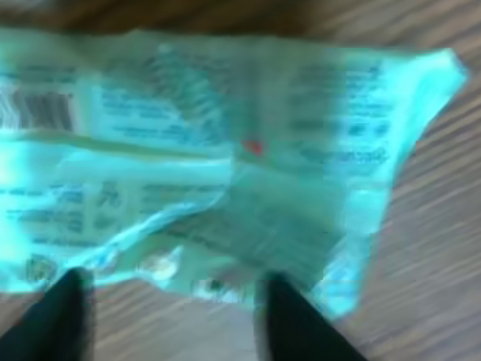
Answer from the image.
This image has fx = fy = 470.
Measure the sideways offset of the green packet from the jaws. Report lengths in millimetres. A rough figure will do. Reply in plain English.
About 8 millimetres to the left.
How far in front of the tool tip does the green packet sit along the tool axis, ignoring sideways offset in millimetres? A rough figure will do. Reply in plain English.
22 millimetres from the fingertips.
